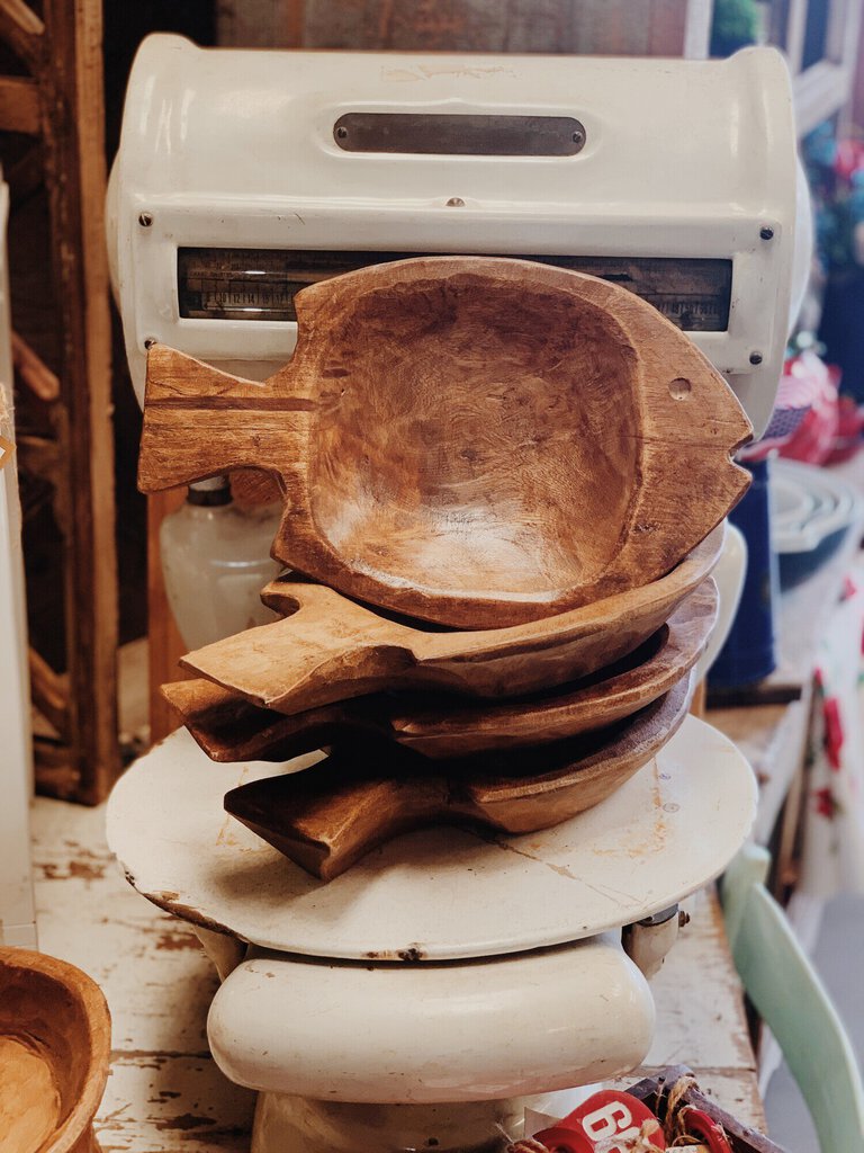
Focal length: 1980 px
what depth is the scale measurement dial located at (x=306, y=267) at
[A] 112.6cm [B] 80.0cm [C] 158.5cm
[A] 112.6cm
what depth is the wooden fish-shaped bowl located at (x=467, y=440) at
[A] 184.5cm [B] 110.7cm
[B] 110.7cm
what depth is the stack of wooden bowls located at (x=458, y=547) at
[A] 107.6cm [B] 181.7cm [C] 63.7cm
[A] 107.6cm
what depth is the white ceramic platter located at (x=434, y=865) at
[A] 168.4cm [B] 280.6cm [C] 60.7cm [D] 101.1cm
[D] 101.1cm
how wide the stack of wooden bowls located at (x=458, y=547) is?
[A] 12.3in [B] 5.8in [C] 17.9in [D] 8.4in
[A] 12.3in
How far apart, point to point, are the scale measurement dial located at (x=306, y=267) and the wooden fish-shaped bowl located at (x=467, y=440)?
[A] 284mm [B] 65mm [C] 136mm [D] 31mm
[C] 136mm
